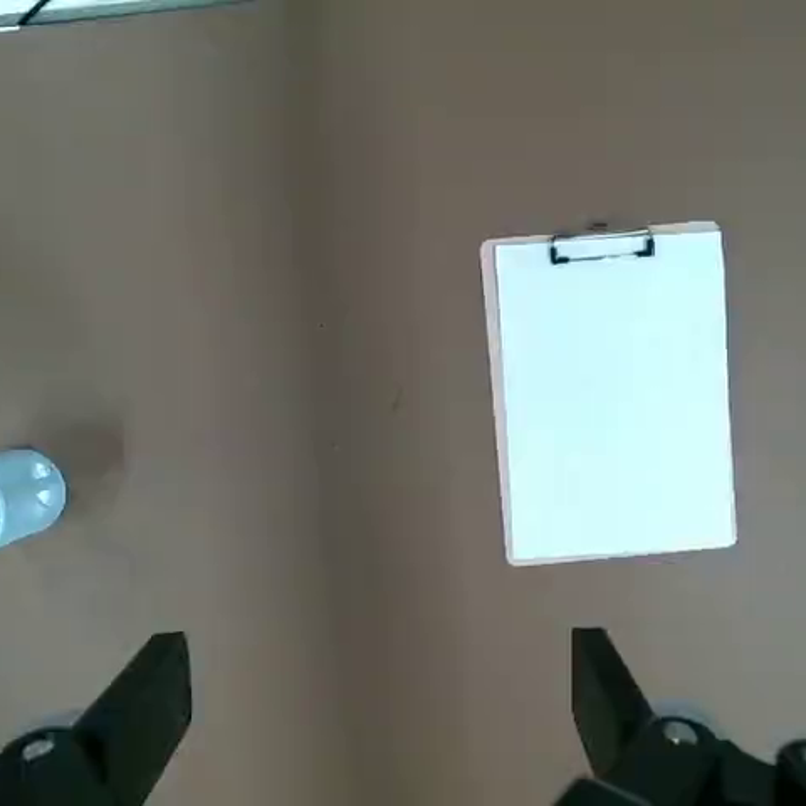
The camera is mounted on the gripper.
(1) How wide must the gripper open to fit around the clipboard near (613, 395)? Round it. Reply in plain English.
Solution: The clipboard near (613, 395) measures 22 centimeters across.
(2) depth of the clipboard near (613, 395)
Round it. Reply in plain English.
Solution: The clipboard near (613, 395) appears at a camera distance of 62 centimeters.
